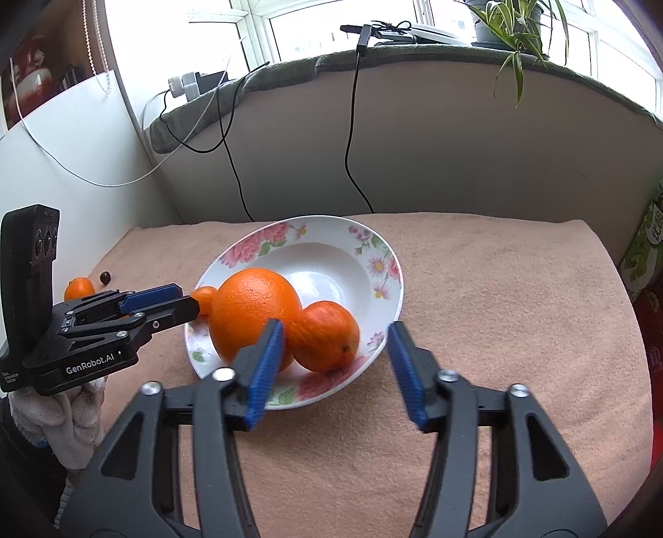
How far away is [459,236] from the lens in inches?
9.12

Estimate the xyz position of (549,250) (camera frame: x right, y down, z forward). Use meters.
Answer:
(0.219, -0.011, 0.190)

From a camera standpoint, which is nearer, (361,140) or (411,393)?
(411,393)

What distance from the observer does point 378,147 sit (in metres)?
0.355

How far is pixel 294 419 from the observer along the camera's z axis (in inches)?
5.66

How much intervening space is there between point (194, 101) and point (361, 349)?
0.496 meters

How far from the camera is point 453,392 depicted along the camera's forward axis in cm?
6.7

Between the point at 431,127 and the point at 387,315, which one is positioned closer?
the point at 387,315

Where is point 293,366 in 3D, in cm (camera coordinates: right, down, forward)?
(-2.7, 7.1, 16.3)

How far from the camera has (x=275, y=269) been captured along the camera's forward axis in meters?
0.240

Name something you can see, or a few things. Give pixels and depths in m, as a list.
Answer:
- big orange (253, 306): 0.139 m
- peach cloth (497, 290): 0.179 m
- medium tangerine (327, 335): 0.122 m

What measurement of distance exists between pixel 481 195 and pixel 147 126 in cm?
72.1

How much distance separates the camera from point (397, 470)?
107 mm

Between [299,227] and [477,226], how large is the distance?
0.185 meters

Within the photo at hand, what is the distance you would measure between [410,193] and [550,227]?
0.234 metres

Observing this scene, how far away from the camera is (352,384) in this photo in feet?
0.511

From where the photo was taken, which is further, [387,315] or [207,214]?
[207,214]

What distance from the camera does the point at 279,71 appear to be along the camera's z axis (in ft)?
0.990
